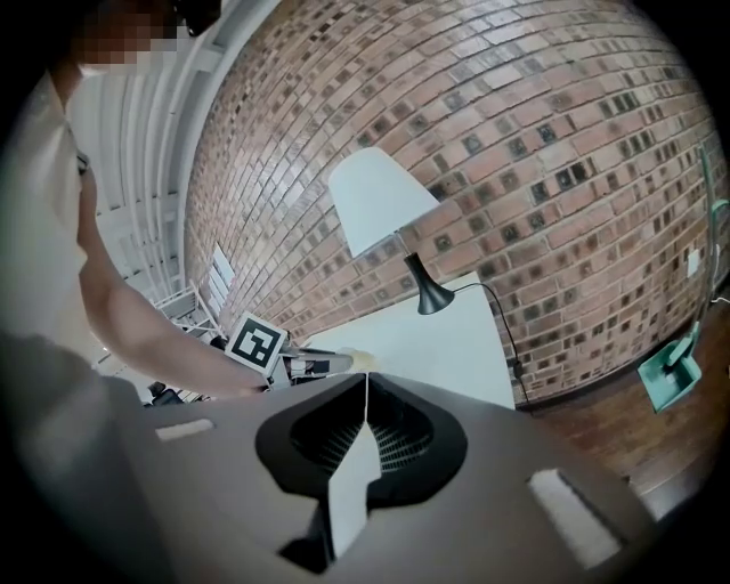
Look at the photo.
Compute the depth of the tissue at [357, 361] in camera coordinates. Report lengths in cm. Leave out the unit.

28.8

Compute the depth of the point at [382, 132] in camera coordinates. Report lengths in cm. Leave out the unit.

37.1

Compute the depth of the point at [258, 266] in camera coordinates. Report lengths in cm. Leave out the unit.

85.5

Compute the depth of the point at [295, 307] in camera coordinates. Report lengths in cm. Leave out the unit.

84.8

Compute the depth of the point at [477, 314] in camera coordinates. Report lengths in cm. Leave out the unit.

26.8

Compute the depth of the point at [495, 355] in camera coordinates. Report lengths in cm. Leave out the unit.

17.7

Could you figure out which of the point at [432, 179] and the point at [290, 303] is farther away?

point at [290, 303]

